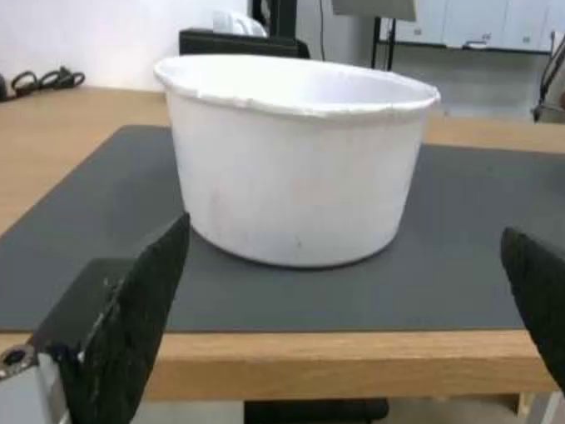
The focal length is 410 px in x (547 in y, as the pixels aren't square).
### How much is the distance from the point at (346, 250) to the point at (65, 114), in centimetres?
Best guess: 52.9 cm.

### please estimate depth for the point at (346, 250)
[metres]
Depth: 0.314 m.

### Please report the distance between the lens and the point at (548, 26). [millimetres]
The point at (548, 26) sits about 2852 mm away.

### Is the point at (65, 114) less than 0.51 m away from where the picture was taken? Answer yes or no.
No.

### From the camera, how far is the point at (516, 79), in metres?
It's 3.083 m away.

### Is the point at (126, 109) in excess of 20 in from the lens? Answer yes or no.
Yes.

